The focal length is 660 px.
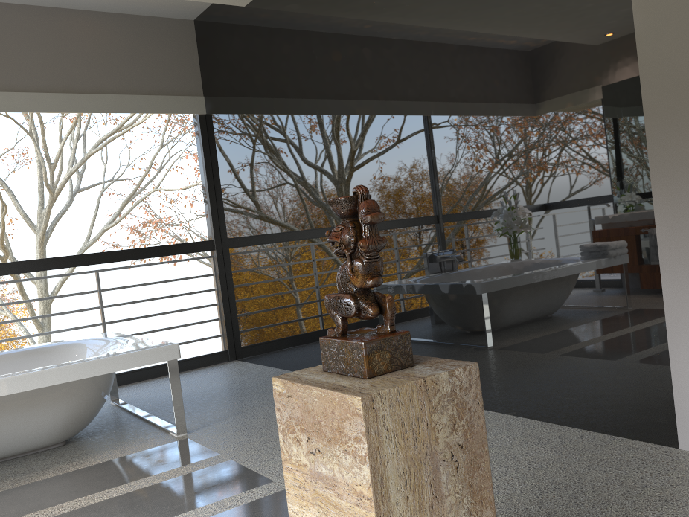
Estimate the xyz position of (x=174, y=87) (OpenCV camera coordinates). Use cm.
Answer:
(-145, -146, 562)

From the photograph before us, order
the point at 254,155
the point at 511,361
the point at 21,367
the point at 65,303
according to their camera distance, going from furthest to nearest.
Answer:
the point at 65,303, the point at 254,155, the point at 21,367, the point at 511,361

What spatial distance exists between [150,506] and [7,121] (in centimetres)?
548

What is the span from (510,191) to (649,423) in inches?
45.7

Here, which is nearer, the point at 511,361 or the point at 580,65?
the point at 580,65

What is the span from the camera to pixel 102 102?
5267 millimetres

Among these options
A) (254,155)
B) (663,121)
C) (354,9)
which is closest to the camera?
(663,121)

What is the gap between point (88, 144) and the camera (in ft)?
23.2

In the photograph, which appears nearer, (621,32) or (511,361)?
(621,32)

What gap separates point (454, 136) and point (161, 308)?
4.89 meters

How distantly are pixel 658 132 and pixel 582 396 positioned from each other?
1169 mm

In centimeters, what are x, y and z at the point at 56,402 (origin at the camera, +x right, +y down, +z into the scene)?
(-152, 76, 348)

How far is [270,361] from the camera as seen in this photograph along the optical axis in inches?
209

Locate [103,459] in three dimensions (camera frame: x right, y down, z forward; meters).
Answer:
(-1.22, 1.02, 3.35)

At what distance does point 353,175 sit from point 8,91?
2.77 meters

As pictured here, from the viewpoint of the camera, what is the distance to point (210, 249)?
5.78m

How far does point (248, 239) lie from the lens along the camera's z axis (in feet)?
17.7

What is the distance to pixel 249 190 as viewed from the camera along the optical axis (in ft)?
17.3

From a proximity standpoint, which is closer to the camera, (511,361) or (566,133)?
(566,133)

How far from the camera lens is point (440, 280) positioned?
3.55 m

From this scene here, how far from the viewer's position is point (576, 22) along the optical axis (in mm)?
2699

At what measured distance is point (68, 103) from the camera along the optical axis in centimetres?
512

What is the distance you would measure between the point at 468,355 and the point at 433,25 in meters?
1.71
